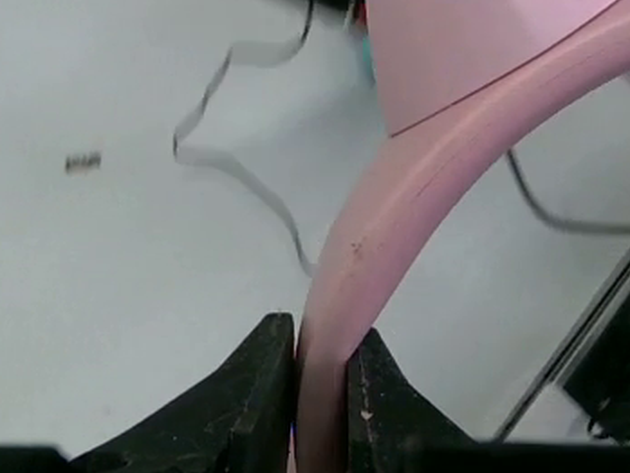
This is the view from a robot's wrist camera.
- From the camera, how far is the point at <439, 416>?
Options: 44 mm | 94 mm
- 94 mm
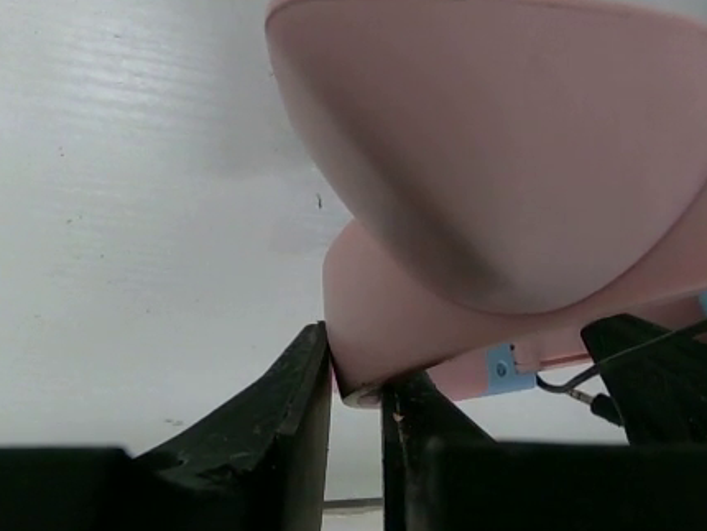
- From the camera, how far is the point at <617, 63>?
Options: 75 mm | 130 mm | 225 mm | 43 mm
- 75 mm
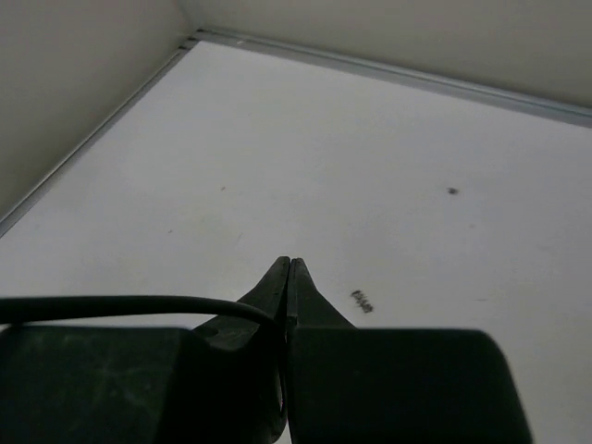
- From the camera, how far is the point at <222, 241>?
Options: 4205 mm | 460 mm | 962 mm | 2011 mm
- 460 mm
